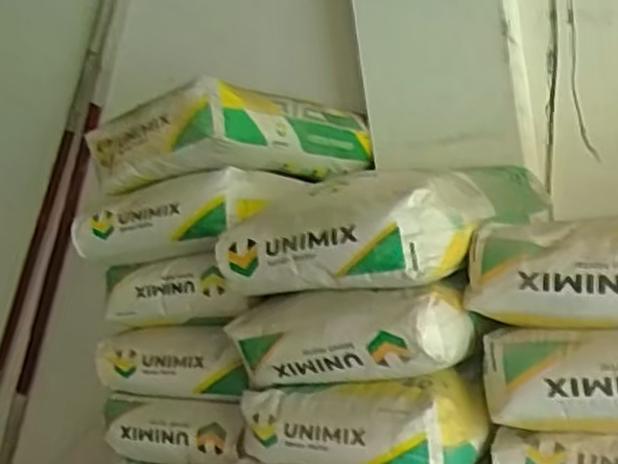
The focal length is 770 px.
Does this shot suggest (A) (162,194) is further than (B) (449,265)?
Yes

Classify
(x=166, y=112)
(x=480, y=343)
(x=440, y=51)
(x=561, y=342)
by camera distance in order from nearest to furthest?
(x=561, y=342) → (x=480, y=343) → (x=166, y=112) → (x=440, y=51)

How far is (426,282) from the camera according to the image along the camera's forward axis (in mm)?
999

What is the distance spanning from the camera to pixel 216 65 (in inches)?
77.52

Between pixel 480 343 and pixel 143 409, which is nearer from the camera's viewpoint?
pixel 480 343

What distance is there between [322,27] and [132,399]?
0.972 m

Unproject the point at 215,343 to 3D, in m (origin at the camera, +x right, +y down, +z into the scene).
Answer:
(-0.158, 0.188, 1.297)

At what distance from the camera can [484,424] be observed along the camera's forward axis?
103.8cm

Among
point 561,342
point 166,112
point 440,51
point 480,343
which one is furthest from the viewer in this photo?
point 440,51

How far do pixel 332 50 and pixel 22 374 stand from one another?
1.420 meters

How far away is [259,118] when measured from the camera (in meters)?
1.331

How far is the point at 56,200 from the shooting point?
226.3 centimetres

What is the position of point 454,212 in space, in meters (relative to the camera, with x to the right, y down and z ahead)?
(0.192, -0.026, 1.017)

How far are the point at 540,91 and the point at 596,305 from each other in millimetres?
675

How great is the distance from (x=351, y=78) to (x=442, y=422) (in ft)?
3.306

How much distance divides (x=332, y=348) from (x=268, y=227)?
0.197 m

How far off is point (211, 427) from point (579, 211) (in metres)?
0.768

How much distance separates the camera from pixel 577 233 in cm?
97.8

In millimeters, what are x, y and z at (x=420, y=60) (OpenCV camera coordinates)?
(225, -348, 1561)

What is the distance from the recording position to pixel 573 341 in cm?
95.0

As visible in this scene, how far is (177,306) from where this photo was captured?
53.31 inches

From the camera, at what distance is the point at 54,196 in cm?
228.4

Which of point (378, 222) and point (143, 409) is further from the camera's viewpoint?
point (143, 409)
